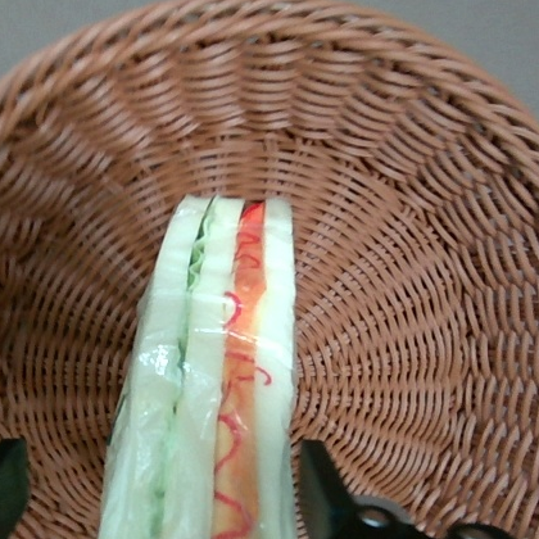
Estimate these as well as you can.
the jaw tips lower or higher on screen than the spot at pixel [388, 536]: higher
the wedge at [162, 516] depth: 5 in
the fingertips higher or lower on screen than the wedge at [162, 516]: higher
